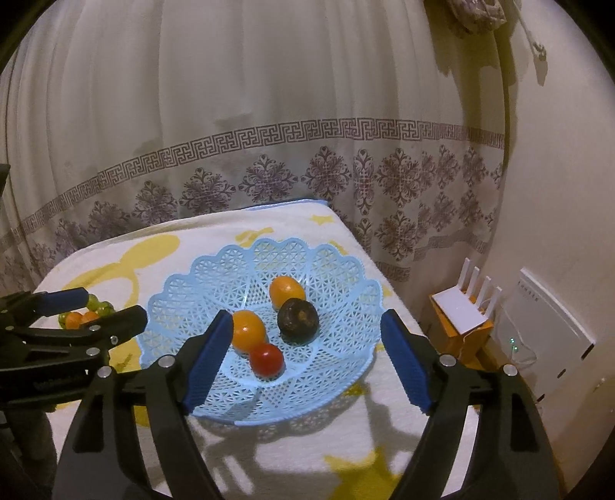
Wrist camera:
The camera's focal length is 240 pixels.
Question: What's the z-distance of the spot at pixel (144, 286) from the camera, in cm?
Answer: Looks like 31.3 centimetres.

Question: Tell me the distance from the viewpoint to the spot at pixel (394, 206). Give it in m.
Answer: 0.573 metres.

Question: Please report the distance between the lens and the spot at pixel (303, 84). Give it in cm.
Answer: 45.1 centimetres from the camera.

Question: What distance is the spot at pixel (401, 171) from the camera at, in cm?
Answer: Looks like 51.8 centimetres.

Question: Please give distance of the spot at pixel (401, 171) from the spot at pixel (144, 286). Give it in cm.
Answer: Close to 58.8 centimetres.

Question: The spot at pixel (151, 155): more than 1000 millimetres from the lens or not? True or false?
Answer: false

